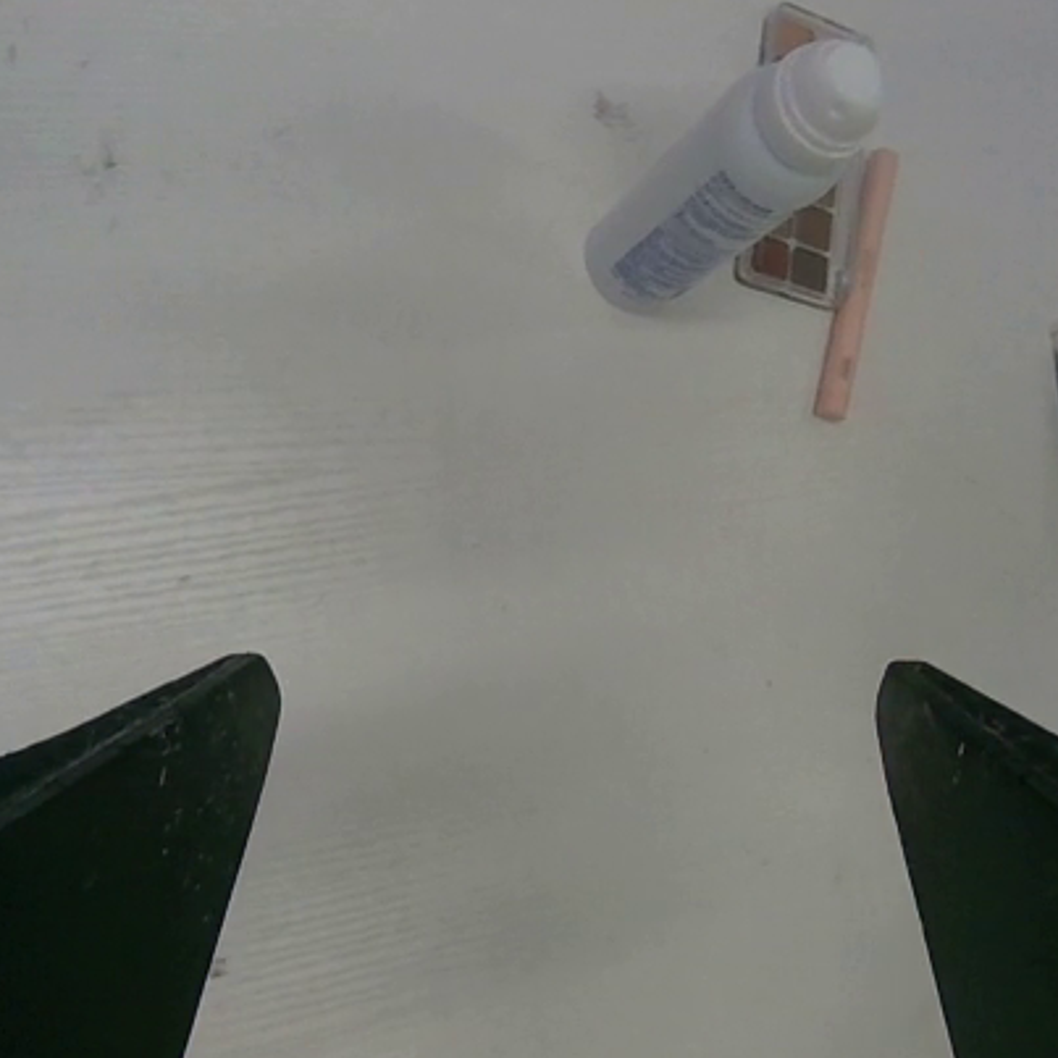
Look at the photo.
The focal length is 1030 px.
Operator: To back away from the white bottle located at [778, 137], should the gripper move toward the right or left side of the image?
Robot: left
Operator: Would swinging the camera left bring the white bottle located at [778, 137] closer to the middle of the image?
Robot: no
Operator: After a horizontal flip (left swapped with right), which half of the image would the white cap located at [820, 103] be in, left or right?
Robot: left
